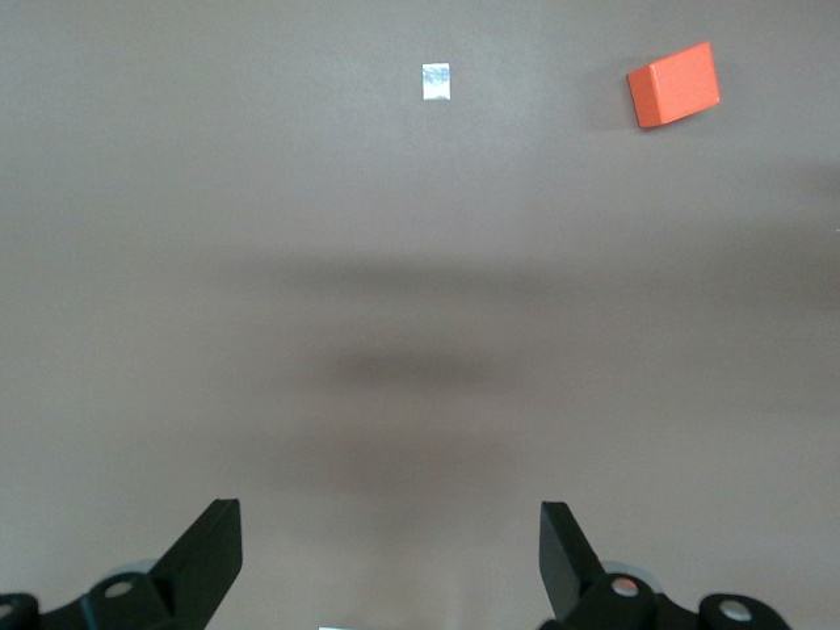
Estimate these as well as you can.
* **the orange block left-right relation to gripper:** right
